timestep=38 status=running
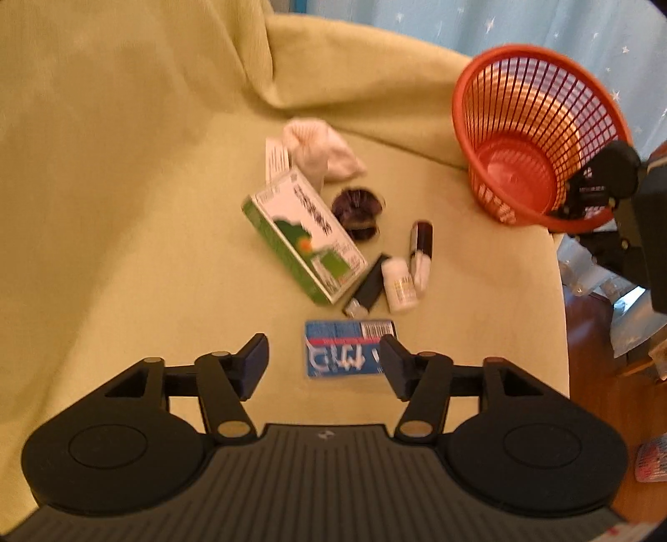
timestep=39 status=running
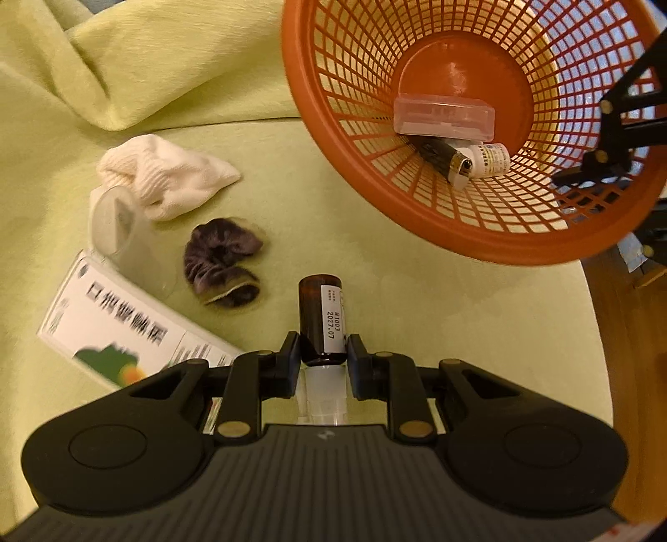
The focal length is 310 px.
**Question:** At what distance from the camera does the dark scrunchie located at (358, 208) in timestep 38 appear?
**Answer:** 13.0 inches

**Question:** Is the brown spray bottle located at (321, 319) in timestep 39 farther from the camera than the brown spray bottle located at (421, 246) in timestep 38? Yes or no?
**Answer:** No

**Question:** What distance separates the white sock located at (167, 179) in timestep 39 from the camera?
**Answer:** 8.0 inches

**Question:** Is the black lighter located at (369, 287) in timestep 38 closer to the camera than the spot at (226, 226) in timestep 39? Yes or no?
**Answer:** No

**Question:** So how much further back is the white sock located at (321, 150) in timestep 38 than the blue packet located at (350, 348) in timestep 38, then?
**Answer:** 3.6 inches

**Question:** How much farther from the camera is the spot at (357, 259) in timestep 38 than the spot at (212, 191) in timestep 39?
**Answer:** 2.4 inches

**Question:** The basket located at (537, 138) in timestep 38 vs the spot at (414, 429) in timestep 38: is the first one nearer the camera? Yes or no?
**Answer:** No

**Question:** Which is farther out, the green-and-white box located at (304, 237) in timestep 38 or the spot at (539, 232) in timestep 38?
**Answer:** The spot at (539, 232) in timestep 38

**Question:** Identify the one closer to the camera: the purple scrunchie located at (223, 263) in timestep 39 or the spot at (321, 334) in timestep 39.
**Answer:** The spot at (321, 334) in timestep 39

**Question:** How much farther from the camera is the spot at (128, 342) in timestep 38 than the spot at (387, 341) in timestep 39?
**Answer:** 1.8 inches

